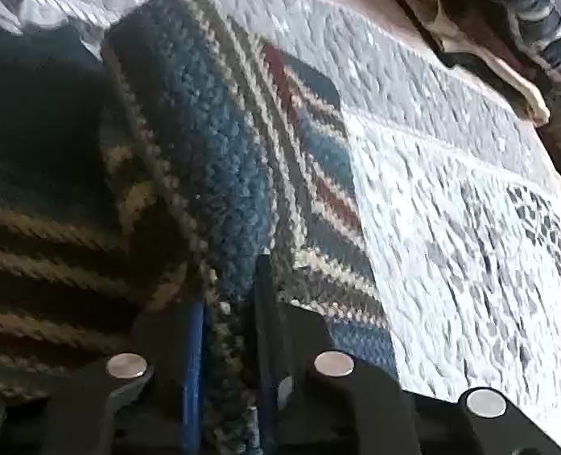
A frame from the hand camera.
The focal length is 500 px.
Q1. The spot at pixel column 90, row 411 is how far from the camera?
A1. The spot at pixel column 90, row 411 sits about 0.069 m away.

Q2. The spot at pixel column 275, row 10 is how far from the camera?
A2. The spot at pixel column 275, row 10 sits about 0.420 m away.

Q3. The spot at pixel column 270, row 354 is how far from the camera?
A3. The spot at pixel column 270, row 354 sits about 0.090 m away.

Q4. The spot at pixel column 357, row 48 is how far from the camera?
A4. The spot at pixel column 357, row 48 sits about 0.469 m away.

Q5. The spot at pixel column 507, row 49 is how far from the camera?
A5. The spot at pixel column 507, row 49 sits about 0.665 m away.

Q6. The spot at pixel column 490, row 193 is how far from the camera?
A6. The spot at pixel column 490, row 193 sits about 0.530 m away.

